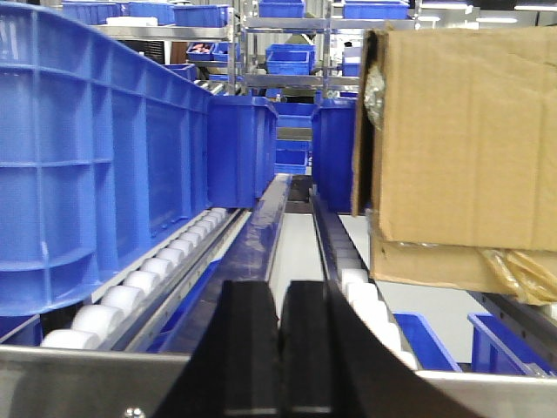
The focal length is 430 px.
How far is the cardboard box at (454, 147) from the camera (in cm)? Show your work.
Actual size ≈ 19.2 cm
Edge pixels: (454, 30), (454, 286)
Apparent size = 286 − 30 = 256 px
Distance from the camera = focal length × actual size / apparent size = 430 × 19.2 / 256 = 32.2 cm
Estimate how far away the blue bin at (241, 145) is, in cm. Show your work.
Actual size ≈ 17.1 cm
Edge pixels: (239, 206), (243, 96)
Apparent size = √((243 − 239)² + (206 − 96)²) = 110 px
Distance from the camera = focal length × actual size / apparent size = 430 × 17.1 / 110 = 66.8 cm
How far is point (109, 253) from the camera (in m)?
0.289
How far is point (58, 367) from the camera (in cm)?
20.5
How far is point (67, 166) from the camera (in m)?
0.252
